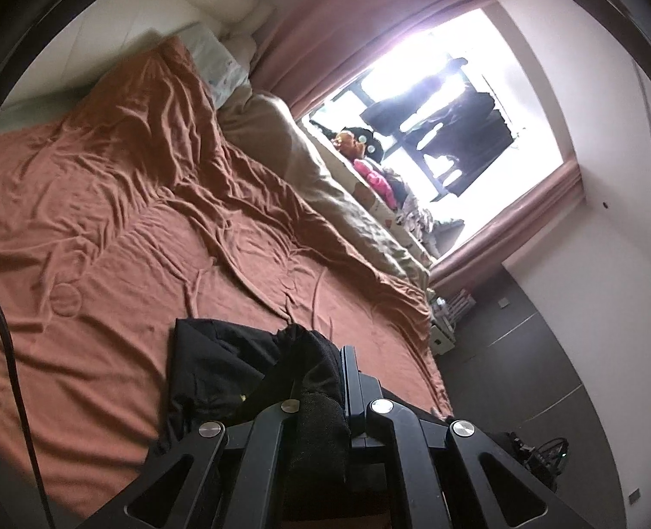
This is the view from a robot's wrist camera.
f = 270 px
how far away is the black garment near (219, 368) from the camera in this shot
35.2 cm.

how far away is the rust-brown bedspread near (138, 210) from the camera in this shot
42.3 cm.

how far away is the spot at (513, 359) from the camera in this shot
143.2 cm.

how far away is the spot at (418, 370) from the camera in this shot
93.4 cm.

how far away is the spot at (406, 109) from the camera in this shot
177.0 cm.

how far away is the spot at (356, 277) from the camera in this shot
99.0 cm.

